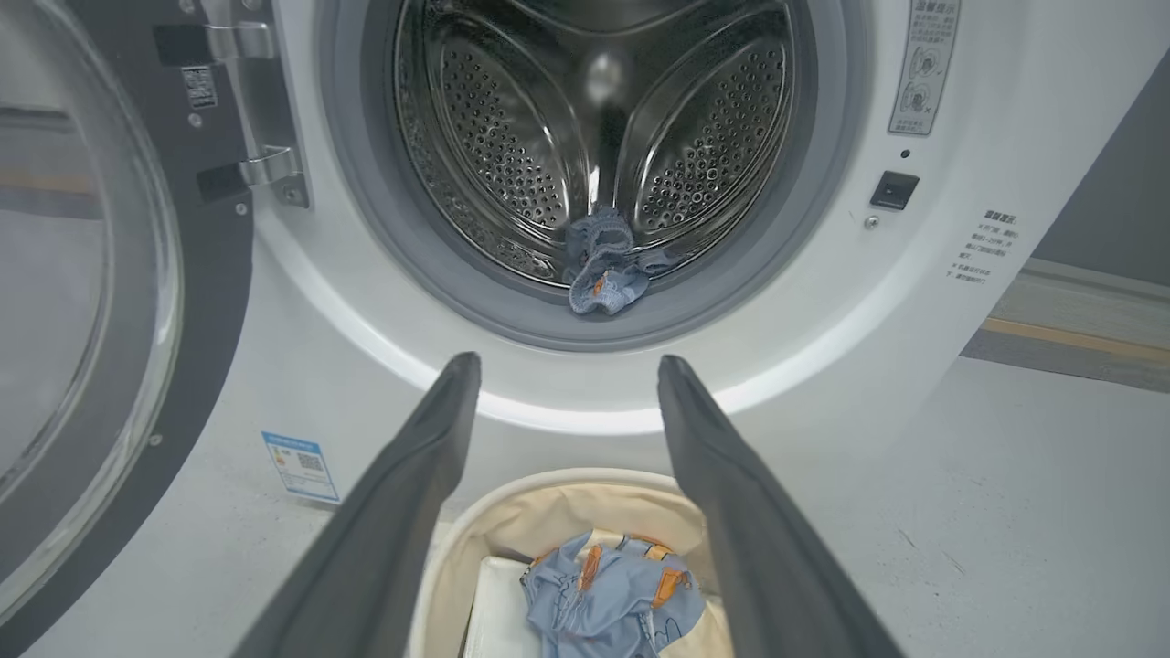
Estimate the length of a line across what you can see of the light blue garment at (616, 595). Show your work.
True span ≈ 15.9 cm
Edges: (526, 595), (700, 595)
Span in pixels = 700 - 526 = 174 px
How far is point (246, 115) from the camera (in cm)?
29.5
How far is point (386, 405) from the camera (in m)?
0.448
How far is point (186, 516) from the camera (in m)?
0.570
